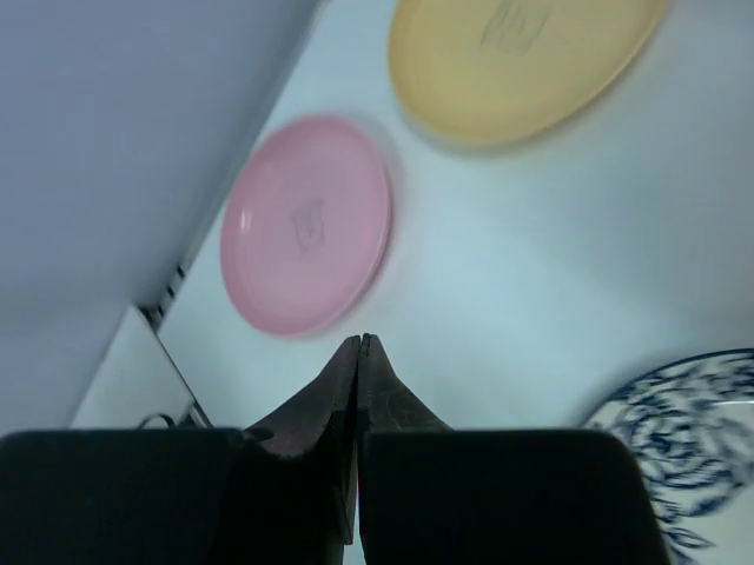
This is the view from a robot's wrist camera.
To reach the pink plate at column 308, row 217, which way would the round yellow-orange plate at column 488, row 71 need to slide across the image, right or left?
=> Left
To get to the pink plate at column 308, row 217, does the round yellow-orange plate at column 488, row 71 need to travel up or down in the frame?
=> Down
